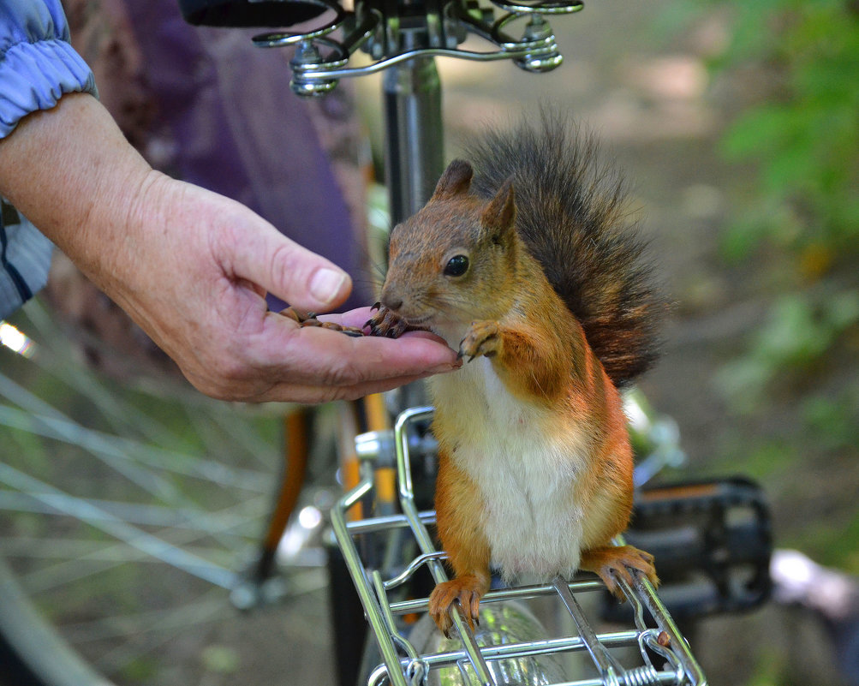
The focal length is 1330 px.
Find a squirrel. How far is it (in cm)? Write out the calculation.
Position in the image: (526, 356)
Edges: (521, 124), (534, 575)
Size in pixels = sqrt((534 - 521)^2 + (575 - 124)^2) = 451 px
Physical size: about 20.0 cm
Distance from the camera = focal length * physical size / size in pixels = 1330 * 20.0 / 451 = 59.0 cm
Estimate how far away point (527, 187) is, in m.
0.612
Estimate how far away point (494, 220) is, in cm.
57.1
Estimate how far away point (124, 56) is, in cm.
83.4
